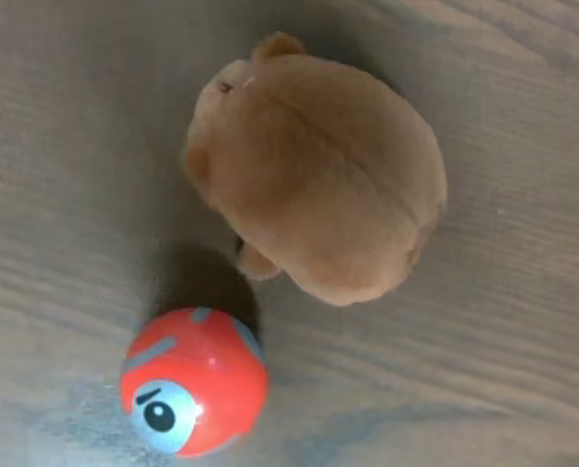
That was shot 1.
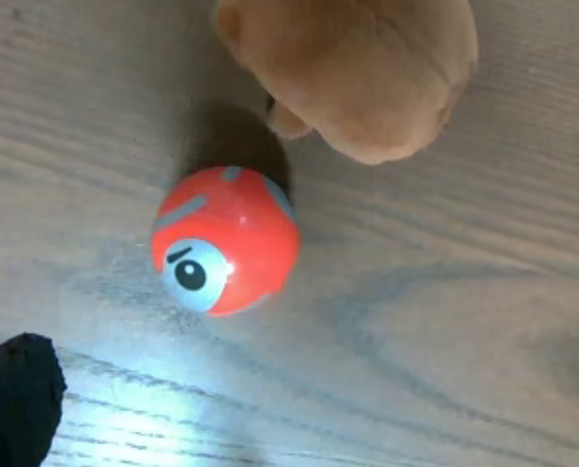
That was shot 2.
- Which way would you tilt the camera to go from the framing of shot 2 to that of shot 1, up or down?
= up
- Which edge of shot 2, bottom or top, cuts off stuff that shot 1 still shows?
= top
